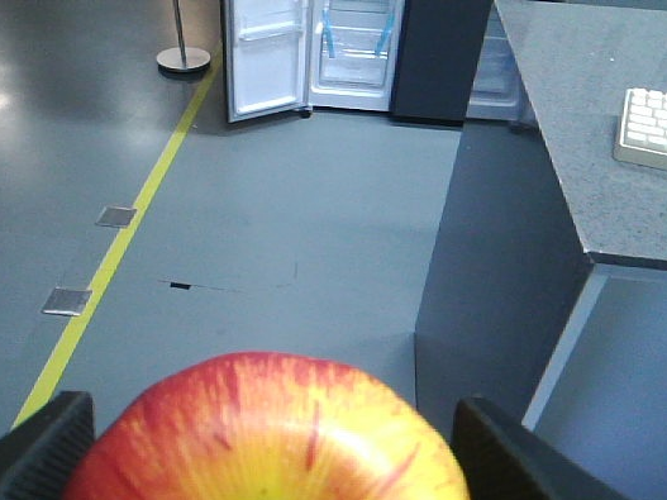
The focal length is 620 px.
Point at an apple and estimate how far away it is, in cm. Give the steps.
Pixel: (266, 480)
Edge pixels: (71, 479), (462, 479)
Size in the image = 462 - 71 = 391 px
Physical size: about 5.8 cm
Distance = focal length * physical size / size in the image = 620 * 5.8 / 391 = 9.2 cm
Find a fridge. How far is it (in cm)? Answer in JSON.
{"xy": [301, 56], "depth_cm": 259.7}
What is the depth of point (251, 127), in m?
2.712
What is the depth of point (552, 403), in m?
0.866
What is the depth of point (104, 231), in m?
2.158
